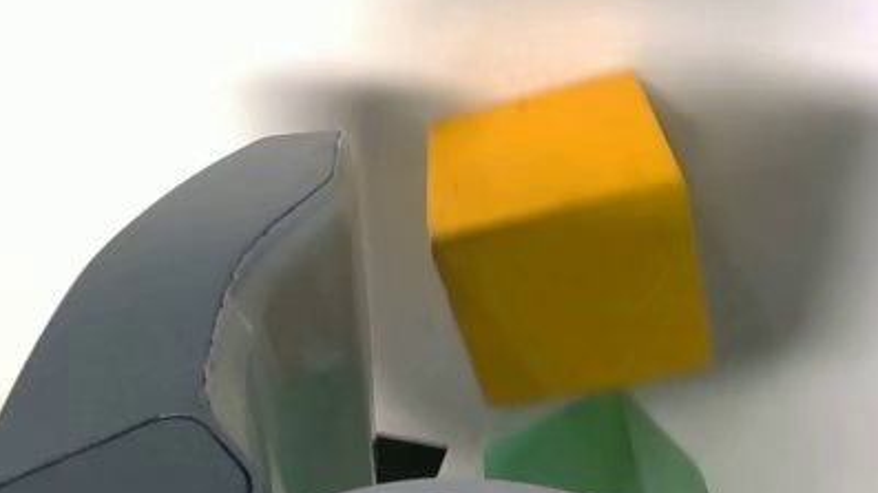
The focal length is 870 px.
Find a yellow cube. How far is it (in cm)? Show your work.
Pixel: (567, 235)
Edge pixels: (441, 277), (691, 212)
Size in the image = √((691 - 441)² + (277 - 212)²) = 258 px
Actual size ≈ 3.8 cm
Depth = focal length × actual size / size in the image = 870 × 3.8 / 258 = 12.8 cm
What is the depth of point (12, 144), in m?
0.181
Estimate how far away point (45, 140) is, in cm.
18.0
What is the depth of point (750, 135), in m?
0.166
